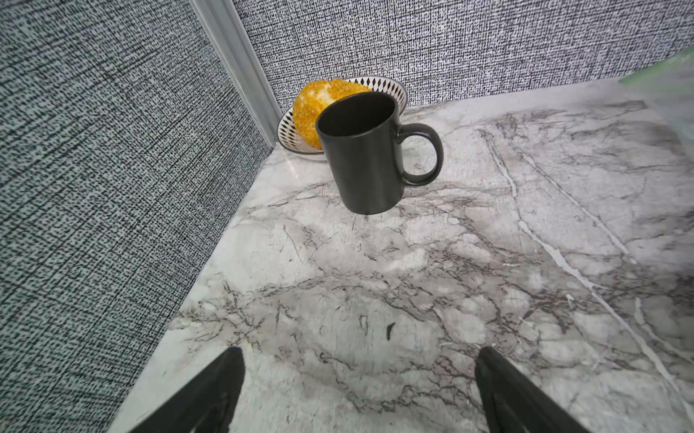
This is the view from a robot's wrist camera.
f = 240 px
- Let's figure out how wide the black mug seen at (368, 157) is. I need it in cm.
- 10.2 centimeters
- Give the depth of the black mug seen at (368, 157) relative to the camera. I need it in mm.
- 227 millimeters
